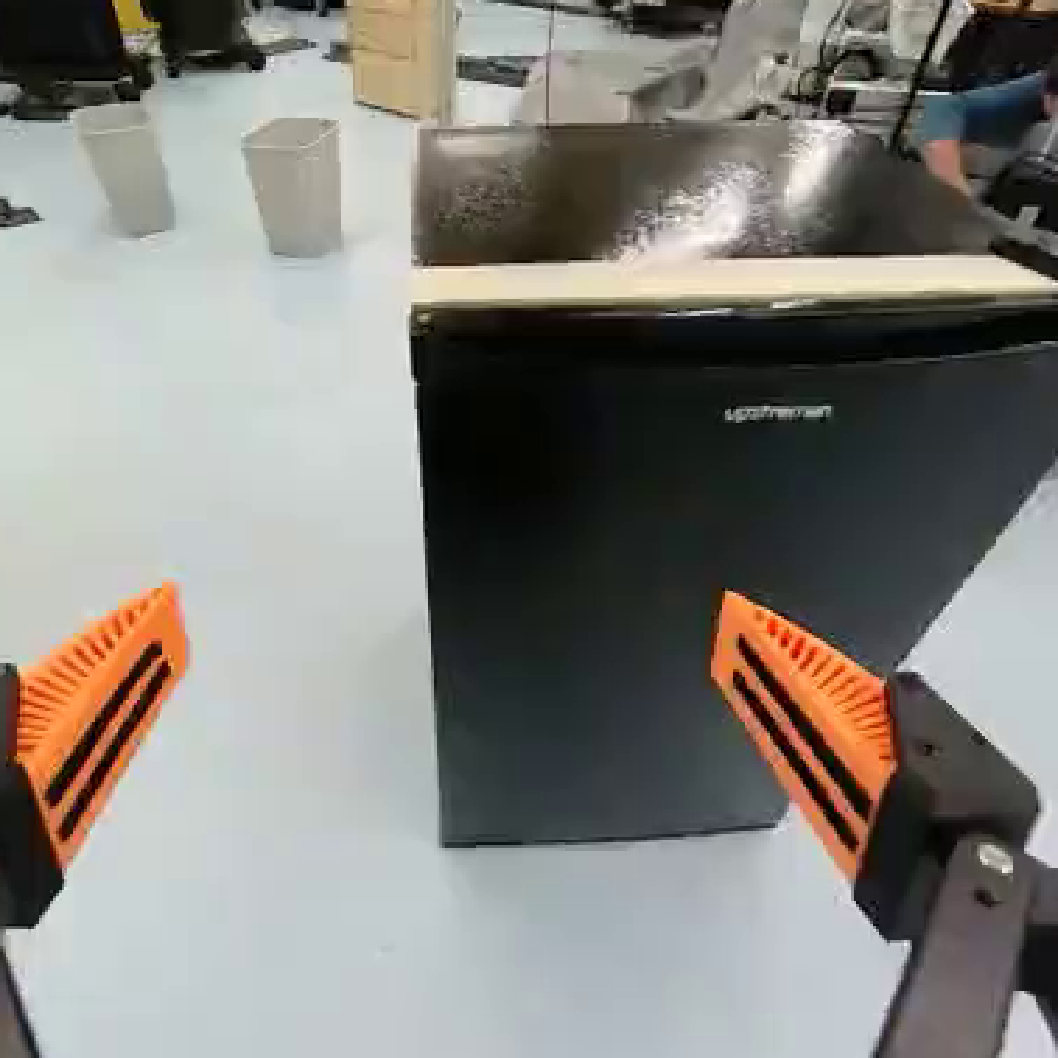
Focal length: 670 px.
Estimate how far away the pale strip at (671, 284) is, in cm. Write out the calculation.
True size ≈ 42.2 cm
Edge pixels: (412, 290), (1042, 276)
Size in the image = √((1042 - 412)² + (290 - 276)²) = 630 px
Distance from the camera = focal length · true size / size in the image = 670 · 42.2 / 630 = 44.9 cm
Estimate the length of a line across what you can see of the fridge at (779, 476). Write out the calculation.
True size ≈ 45.8 cm
Edge pixels: (423, 488), (1047, 468)
Size in the image = √((1047 - 423)² + (488 - 468)²) = 624 px
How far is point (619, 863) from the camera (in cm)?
89.4
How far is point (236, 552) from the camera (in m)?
1.304
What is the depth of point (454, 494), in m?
0.484
